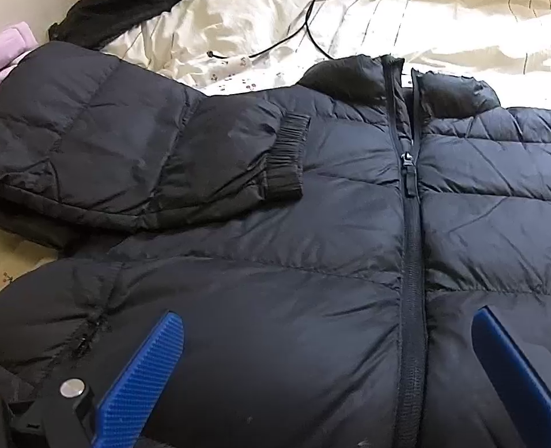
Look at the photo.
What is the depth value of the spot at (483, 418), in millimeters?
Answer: 109 mm
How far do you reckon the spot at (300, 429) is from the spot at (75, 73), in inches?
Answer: 12.8 in
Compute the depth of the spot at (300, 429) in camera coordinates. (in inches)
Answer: 4.7 in
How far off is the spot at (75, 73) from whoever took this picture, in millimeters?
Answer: 268 mm
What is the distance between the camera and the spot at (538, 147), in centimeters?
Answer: 27.3 cm
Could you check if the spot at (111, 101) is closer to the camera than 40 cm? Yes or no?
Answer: yes
